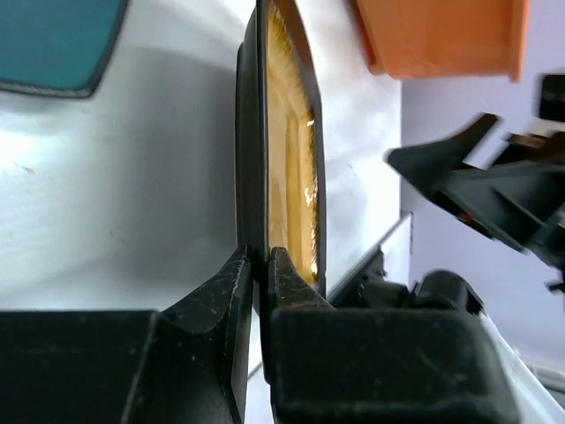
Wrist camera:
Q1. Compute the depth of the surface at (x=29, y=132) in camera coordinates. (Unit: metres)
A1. 0.145 m

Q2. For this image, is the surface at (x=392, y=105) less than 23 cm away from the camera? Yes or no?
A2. no

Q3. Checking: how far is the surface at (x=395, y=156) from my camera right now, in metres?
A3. 0.321 m

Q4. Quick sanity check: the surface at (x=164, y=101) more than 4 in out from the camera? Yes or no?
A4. yes

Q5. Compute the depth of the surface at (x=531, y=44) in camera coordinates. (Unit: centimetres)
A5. 51.8 cm

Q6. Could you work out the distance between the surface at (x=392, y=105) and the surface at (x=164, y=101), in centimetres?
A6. 44.7 cm

